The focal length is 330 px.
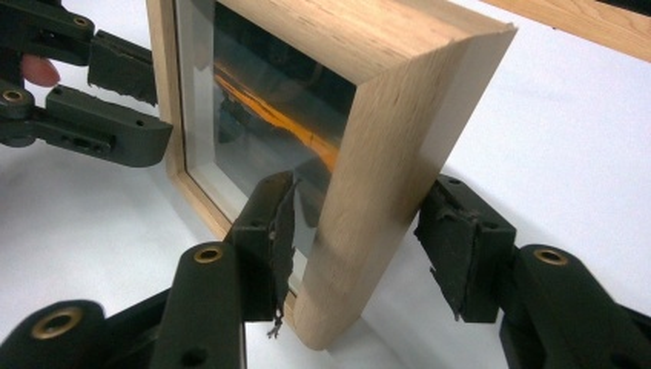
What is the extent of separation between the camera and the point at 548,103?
0.663ft

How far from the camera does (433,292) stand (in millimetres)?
146

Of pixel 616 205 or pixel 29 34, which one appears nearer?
pixel 29 34

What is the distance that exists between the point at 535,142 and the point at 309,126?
15.6cm

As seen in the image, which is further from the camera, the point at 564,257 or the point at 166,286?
the point at 166,286

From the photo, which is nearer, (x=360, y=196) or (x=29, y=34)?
(x=360, y=196)

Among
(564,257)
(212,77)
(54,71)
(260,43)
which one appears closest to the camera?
(564,257)

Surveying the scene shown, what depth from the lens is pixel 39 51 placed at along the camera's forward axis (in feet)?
0.468

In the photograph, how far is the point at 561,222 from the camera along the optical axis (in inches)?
6.25

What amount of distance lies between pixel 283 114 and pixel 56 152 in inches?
7.73

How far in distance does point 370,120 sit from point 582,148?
0.179 meters

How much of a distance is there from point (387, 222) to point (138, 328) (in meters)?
0.055

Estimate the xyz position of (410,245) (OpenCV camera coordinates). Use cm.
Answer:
(4.1, 2.8, 15.9)

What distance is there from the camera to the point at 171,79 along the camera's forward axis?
12.3cm

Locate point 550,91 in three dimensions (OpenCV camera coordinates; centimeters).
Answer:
(14.2, -5.9, 20.8)

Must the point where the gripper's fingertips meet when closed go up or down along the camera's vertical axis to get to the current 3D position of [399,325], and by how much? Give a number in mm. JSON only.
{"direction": "down", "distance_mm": 50}

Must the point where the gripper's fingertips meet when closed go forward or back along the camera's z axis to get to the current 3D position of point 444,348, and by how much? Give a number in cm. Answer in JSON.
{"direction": "forward", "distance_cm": 2.1}

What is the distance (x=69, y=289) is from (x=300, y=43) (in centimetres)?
16.9

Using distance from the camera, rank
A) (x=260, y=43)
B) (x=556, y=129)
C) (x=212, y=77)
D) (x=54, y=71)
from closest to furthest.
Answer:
(x=260, y=43) → (x=212, y=77) → (x=54, y=71) → (x=556, y=129)

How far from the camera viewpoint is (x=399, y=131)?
0.200 feet

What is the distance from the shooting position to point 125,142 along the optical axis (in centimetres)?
13.0

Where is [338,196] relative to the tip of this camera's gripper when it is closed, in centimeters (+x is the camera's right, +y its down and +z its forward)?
(-0.6, -0.6, -3.8)

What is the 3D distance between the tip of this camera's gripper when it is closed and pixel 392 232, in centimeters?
2.9

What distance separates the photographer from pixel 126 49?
0.488ft

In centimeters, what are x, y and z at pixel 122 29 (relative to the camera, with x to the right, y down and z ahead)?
(-17.8, -13.7, 29.1)

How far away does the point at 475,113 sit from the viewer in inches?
7.98

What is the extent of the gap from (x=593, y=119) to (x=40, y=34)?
284 millimetres
